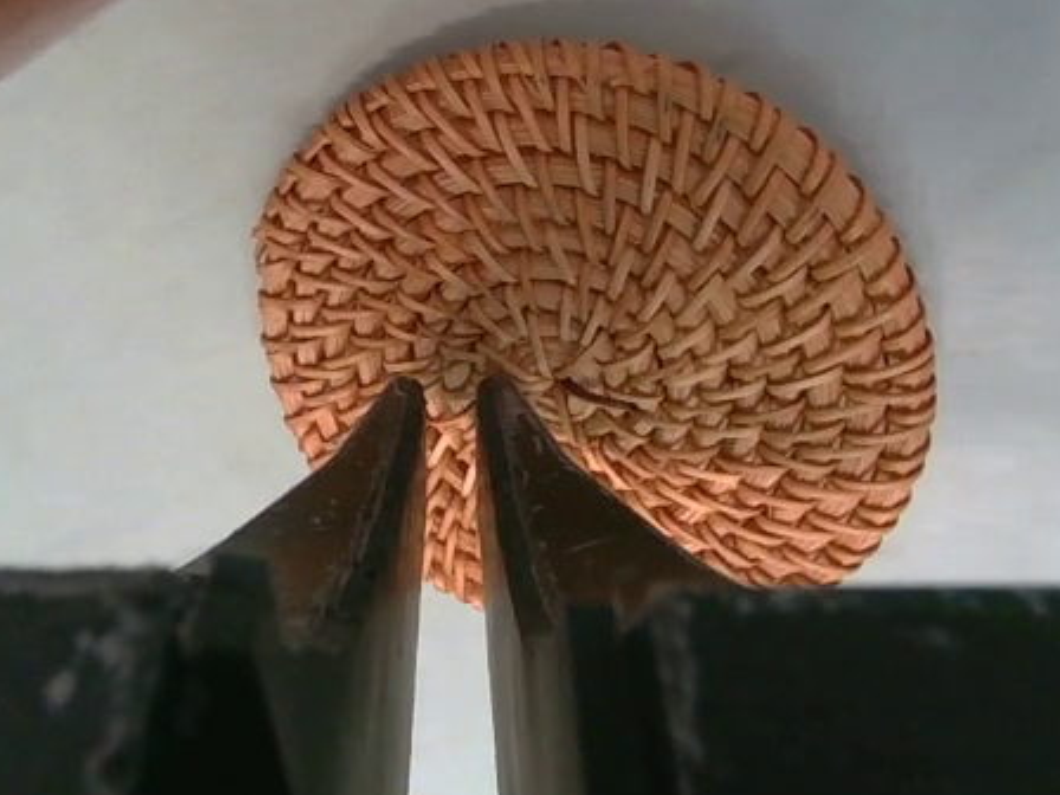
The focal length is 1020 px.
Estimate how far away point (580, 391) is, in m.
0.144
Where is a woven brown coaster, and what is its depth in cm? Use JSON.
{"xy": [628, 270], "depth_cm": 13.5}
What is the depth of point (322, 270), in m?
0.149
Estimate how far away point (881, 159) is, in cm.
12.5
